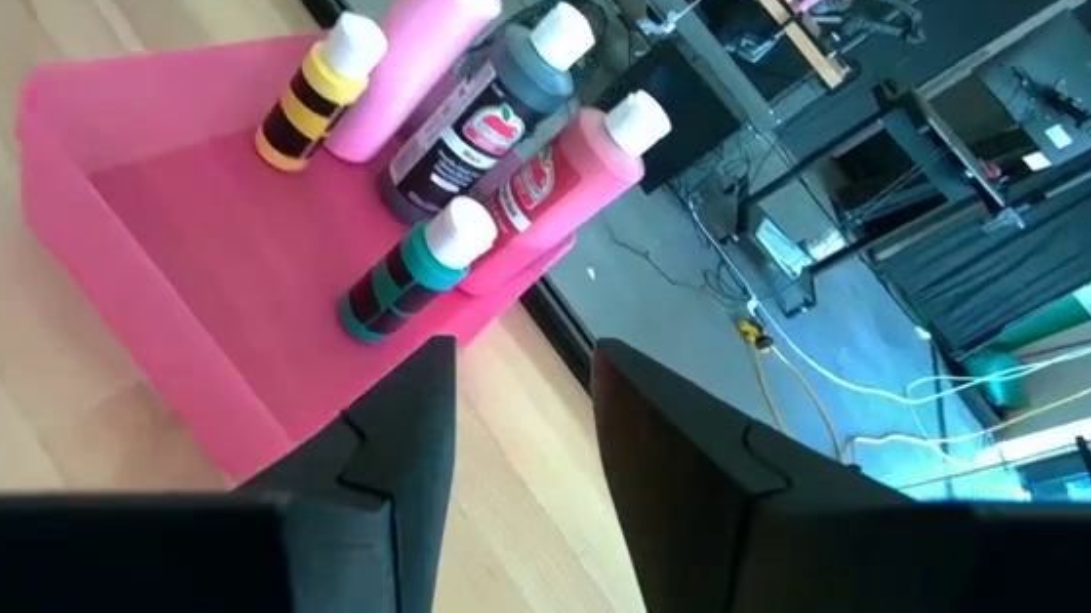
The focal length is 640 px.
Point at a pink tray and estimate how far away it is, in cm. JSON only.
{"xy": [211, 248], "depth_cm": 31.7}
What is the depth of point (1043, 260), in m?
4.05
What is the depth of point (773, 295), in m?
2.98
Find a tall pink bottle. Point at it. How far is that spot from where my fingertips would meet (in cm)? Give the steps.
Where the fingertips would meet: at (533, 364), depth ≈ 10.9 cm
Tall pink bottle: at (445, 6), depth ≈ 33.0 cm
Forward = object depth − fingertip depth = 33.0 − 10.9 = 22.1 cm
Right of the fingertips ≈ -2.4 cm
Down from the fingertips ≈ -14.9 cm
Straight-line distance = √(forward² + right² + down²) = √(22.1² + (-2.4)² + (-14.9)²) = 26.8 cm
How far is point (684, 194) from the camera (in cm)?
296.4
